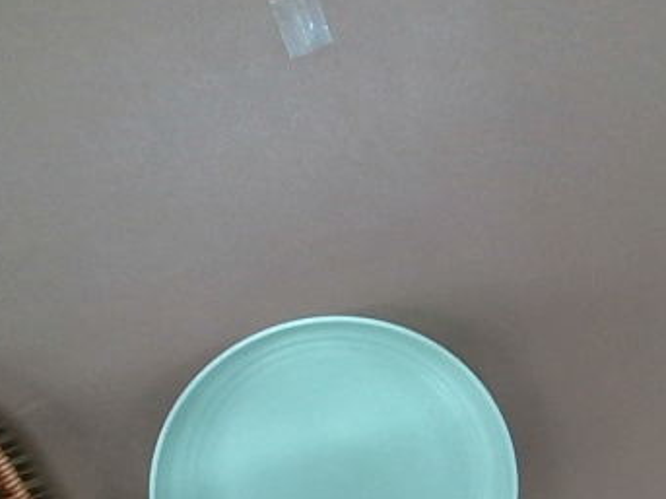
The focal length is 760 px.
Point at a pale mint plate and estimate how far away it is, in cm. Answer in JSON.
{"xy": [334, 441], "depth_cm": 42.0}
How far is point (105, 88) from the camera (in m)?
0.380
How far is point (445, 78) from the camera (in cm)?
39.3
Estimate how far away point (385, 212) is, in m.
0.403
